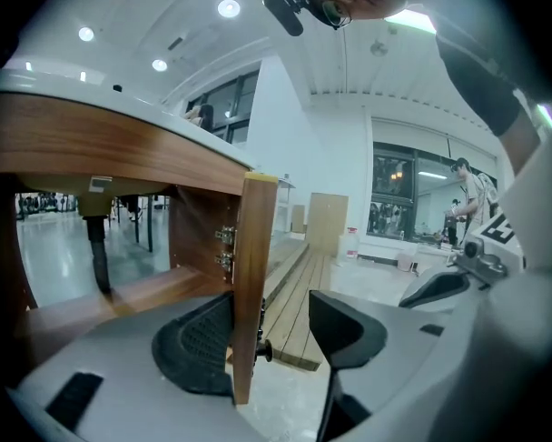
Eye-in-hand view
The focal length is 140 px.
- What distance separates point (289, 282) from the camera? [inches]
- It's 41.1 in away.
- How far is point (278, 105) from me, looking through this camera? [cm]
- Maybe 240.6 cm.
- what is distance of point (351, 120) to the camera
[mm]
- Somewhere near 1939 mm.
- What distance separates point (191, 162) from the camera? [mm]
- Roughly 185 mm from the viewpoint.
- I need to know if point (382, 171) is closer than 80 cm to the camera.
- Nope.
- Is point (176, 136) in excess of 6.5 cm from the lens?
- Yep.
